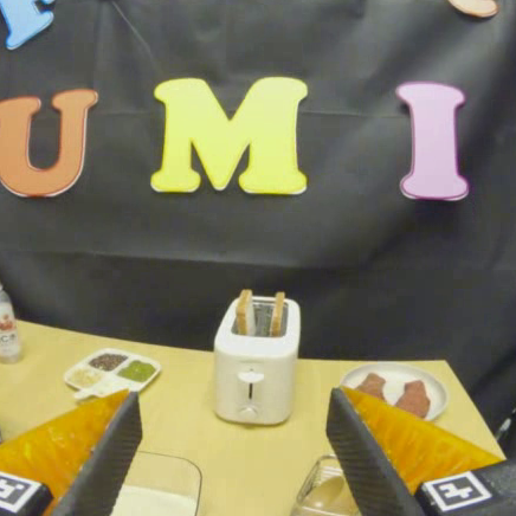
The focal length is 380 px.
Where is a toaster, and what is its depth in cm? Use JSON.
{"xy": [255, 355], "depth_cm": 51.8}
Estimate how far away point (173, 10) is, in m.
0.78
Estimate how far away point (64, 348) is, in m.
0.78
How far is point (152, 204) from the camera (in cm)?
87.9
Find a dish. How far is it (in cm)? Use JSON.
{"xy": [397, 373], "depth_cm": 66.4}
